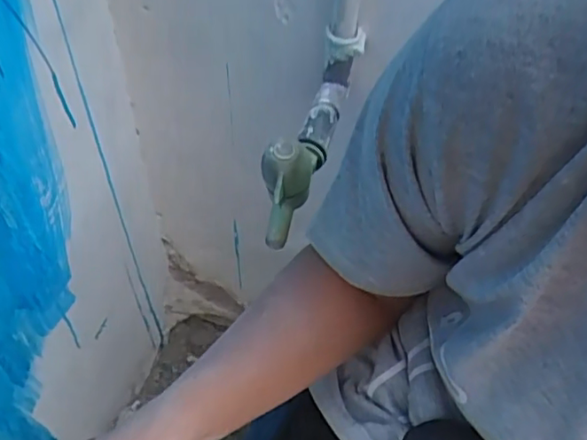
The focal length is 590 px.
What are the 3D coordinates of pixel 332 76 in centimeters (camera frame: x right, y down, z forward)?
(3.7, -13.6, 56.3)

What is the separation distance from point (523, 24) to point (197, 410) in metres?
0.27

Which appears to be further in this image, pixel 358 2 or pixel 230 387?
pixel 358 2

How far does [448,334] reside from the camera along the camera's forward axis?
378mm

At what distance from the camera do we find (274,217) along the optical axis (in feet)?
1.55

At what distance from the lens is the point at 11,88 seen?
1.635ft

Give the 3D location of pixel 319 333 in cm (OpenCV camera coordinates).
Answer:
(1.8, 7.9, 41.4)

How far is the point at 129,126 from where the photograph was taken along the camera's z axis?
0.73 m

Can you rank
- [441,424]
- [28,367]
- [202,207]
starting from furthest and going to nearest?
[202,207] > [28,367] > [441,424]

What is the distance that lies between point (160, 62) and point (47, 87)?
0.450 ft

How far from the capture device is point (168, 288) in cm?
98.9

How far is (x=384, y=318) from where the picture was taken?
0.45 metres

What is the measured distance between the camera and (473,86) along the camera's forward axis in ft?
0.73

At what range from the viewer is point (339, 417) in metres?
0.43

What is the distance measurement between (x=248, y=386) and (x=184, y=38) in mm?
387

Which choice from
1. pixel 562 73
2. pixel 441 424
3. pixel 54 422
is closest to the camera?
pixel 562 73

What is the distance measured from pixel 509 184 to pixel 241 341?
219mm

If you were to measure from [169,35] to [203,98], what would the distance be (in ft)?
0.41

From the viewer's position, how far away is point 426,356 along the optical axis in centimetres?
43.0

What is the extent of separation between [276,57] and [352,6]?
0.23 meters

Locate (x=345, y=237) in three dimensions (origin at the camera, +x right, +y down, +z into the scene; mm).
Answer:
(33, 11, 377)

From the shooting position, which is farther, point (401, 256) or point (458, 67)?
point (401, 256)

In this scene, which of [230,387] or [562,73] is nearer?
[562,73]
